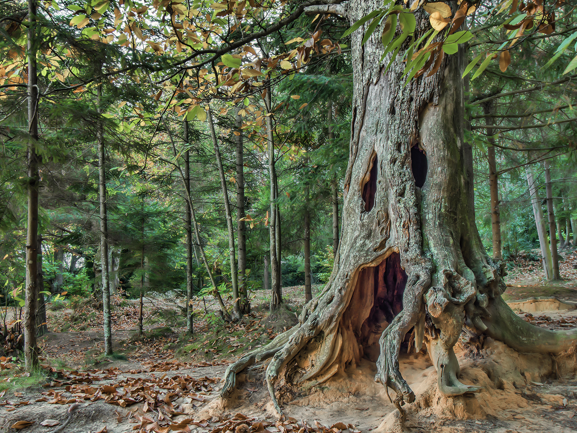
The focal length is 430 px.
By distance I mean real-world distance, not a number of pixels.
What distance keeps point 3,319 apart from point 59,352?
343 cm

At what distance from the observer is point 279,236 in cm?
1069

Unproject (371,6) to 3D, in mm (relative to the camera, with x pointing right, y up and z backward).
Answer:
(859, 2168, -4417)

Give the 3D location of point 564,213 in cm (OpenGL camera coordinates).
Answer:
(1382, 17, -2148)

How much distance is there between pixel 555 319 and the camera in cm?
627

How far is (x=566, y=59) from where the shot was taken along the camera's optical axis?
7828 millimetres

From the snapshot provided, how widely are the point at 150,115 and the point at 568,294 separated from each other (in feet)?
27.2

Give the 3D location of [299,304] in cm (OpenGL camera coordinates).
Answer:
(32, -263, -1278)

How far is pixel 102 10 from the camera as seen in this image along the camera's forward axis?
2.37m

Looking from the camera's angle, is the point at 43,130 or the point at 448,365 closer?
the point at 448,365

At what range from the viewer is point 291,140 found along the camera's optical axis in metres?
11.1

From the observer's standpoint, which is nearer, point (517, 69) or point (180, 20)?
point (180, 20)

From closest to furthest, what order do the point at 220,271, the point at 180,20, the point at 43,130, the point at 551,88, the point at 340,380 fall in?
the point at 180,20, the point at 340,380, the point at 551,88, the point at 43,130, the point at 220,271

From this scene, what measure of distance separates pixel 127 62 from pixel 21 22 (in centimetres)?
120

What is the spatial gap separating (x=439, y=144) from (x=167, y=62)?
9.37 feet

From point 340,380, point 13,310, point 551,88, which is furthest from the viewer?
point 13,310

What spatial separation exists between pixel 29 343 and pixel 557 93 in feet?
29.5

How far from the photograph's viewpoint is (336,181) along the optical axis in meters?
9.15

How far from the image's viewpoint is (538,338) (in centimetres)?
436

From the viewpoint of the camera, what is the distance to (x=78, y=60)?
6.04m

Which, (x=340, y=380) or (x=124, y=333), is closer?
(x=340, y=380)

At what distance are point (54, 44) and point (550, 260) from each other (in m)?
13.5

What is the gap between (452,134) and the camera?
435 centimetres
